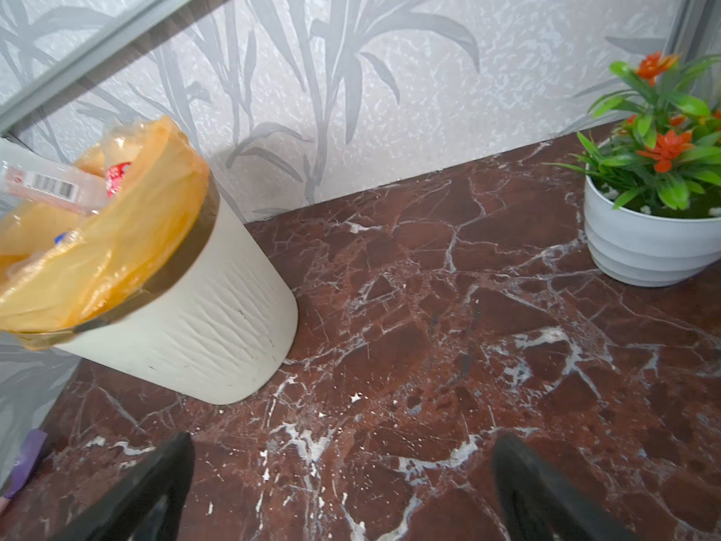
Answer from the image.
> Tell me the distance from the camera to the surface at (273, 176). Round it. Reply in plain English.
The camera is separated from the surface at (273, 176) by 0.66m.
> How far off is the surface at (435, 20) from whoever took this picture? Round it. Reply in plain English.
Along the camera's viewing axis, the surface at (435, 20) is 0.44m out.
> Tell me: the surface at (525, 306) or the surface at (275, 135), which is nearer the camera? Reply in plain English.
Of the surface at (275, 135) and the surface at (525, 306), the one nearer the lens is the surface at (525, 306).
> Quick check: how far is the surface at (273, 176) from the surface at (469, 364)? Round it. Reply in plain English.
As the crow flies, the surface at (273, 176) to the surface at (469, 364) is 0.53m.
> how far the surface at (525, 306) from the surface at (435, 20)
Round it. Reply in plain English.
The real-world distance between the surface at (525, 306) and the surface at (435, 20) is approximately 0.39m.
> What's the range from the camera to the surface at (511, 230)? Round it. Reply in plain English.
The surface at (511, 230) sits 0.45m from the camera.
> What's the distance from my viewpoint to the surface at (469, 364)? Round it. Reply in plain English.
In camera coordinates, the surface at (469, 364) has a depth of 0.37m.
